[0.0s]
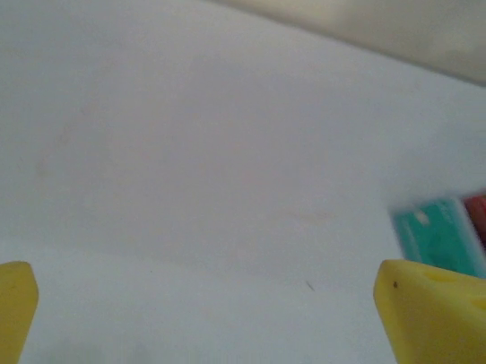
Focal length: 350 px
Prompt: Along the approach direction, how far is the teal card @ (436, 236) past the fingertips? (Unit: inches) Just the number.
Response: 7.9

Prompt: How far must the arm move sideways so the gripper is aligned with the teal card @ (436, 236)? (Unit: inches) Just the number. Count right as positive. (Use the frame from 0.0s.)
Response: 8.9

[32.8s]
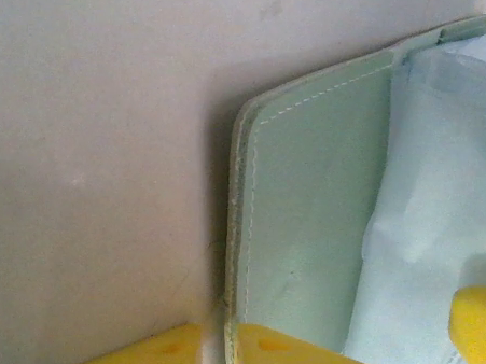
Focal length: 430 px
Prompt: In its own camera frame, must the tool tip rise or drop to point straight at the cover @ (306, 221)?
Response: up

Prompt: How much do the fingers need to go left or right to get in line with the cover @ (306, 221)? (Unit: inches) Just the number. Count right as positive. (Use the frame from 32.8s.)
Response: 0.9

